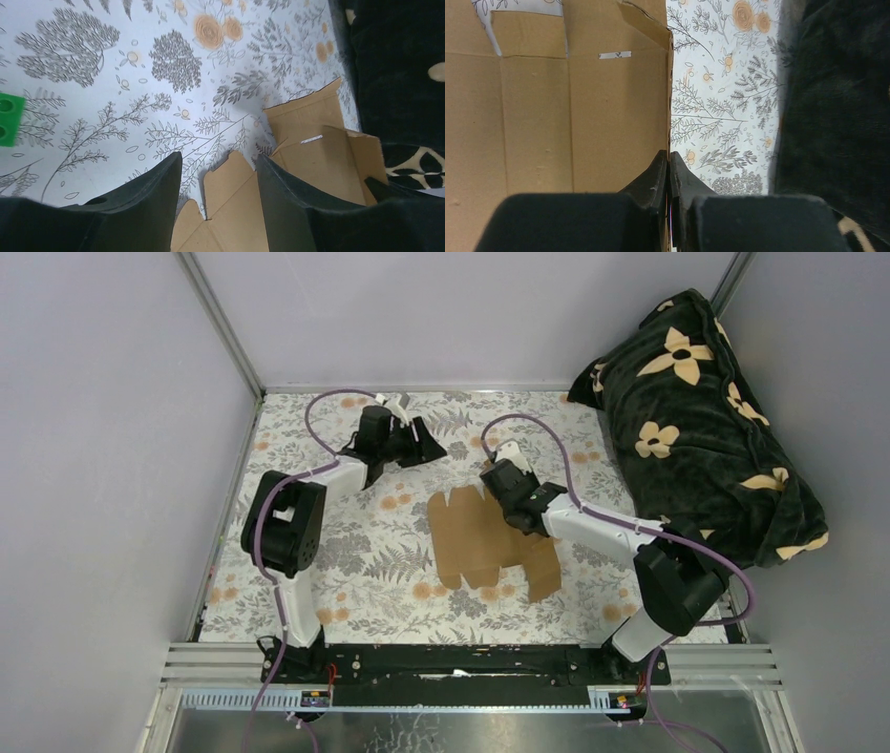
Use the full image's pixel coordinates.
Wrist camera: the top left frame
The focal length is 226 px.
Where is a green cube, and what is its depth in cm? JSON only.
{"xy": [9, 118], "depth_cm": 13.4}
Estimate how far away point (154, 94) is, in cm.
21.5
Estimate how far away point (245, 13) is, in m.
0.30
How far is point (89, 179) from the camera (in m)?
0.18
